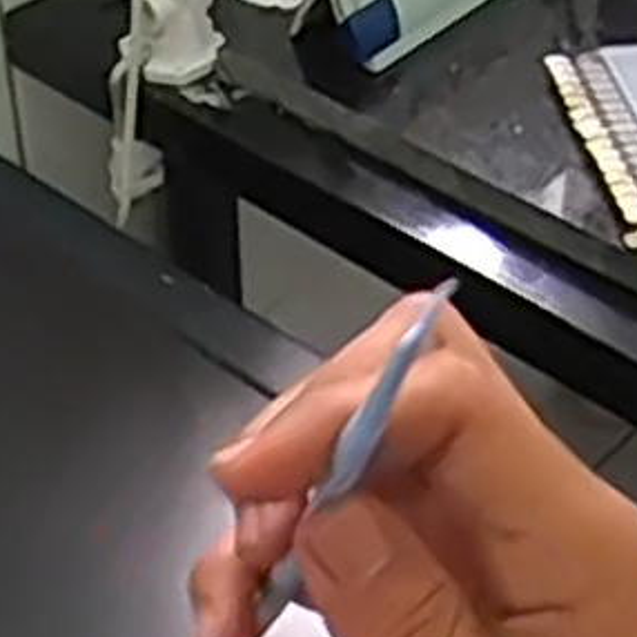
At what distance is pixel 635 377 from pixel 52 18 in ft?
1.23

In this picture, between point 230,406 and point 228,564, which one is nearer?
point 228,564

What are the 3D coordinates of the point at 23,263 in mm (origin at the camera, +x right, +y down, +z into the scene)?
(-131, -24, 630)

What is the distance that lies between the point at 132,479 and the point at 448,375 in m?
0.35

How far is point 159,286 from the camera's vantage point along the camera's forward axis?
0.64 meters

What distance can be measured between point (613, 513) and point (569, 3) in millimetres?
700

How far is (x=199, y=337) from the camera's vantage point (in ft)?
2.03

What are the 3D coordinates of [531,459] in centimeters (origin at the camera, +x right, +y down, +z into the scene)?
(4.1, 2.7, 27.4)

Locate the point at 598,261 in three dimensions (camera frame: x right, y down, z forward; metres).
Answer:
(0.111, -0.023, 0.568)

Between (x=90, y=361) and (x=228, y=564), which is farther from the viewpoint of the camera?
(x=90, y=361)

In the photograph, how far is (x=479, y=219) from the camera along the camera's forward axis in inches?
23.66

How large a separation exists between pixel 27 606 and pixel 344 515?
0.36 metres

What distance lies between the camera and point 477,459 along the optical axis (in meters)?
0.27

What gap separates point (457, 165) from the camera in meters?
0.60

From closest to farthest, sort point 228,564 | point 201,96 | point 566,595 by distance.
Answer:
point 566,595
point 228,564
point 201,96

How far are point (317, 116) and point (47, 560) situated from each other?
0.23 metres

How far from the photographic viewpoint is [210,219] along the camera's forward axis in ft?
2.94

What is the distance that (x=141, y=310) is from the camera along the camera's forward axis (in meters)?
0.62

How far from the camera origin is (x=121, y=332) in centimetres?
61.5

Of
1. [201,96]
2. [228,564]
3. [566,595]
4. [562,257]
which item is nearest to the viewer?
[566,595]

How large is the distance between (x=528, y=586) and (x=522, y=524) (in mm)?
13

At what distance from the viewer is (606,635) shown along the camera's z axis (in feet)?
0.91
